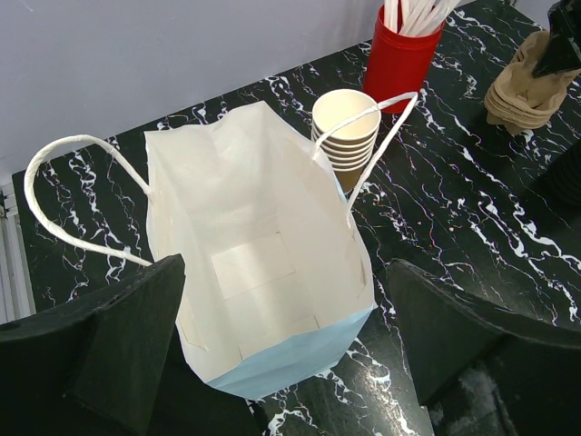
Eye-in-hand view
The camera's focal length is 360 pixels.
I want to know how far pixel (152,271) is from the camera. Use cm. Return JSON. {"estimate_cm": 12.1}
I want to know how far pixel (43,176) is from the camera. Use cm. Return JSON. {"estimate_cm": 60.9}
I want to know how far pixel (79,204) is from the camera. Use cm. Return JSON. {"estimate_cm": 58.0}
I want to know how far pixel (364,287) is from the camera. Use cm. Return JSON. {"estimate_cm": 23.6}
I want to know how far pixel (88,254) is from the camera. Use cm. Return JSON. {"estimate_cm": 53.7}
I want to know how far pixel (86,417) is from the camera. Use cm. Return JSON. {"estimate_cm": 7.9}
